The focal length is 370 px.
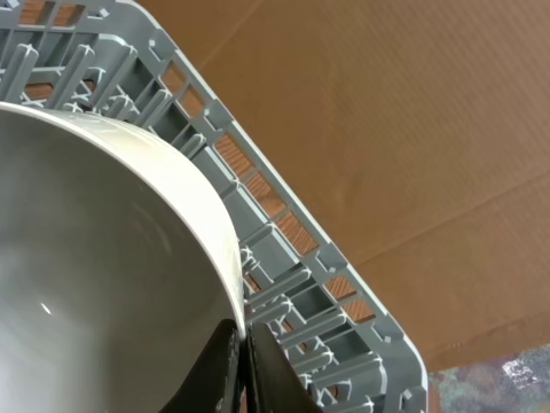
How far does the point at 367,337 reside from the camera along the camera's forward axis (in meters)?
0.41

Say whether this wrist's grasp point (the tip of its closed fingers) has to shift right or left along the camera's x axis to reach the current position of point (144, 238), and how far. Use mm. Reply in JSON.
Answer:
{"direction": "left", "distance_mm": 41}

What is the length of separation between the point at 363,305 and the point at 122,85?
34.7cm

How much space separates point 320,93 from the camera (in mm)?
493

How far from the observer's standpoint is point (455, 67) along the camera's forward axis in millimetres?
435

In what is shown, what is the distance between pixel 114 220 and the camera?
0.445ft

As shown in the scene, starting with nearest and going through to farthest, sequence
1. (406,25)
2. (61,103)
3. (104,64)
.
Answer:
1. (61,103)
2. (104,64)
3. (406,25)

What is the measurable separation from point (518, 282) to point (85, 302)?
53.3 centimetres

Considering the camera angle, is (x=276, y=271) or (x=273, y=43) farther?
(x=273, y=43)

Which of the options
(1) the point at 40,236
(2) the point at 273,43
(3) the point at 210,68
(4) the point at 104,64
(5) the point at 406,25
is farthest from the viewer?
(3) the point at 210,68

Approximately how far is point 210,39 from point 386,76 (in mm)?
242

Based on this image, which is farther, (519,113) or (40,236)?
(519,113)

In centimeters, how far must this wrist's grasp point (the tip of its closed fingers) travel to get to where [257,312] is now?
27.4

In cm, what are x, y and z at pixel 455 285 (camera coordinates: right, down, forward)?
(24.7, 10.8, 53.5)

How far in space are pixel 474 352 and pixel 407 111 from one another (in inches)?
14.42

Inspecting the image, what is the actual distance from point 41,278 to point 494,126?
475 mm

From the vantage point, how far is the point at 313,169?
0.54 m

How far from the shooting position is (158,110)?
1.240 ft

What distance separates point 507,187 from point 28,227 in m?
0.50

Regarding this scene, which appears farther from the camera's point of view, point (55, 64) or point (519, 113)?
point (519, 113)

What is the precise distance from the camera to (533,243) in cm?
48.1

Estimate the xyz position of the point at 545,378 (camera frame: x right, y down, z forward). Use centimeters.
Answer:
(37.4, 23.8, 54.9)

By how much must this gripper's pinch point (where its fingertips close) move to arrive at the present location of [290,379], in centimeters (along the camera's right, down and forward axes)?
(1.1, -0.4, -2.9)

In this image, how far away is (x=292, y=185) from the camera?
1.827ft

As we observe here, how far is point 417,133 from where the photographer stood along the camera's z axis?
475mm

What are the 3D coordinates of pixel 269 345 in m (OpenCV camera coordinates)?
(-0.001, 0.029, 0.079)

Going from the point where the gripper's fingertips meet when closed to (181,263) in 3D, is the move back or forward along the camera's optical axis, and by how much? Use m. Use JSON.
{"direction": "forward", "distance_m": 0.041}
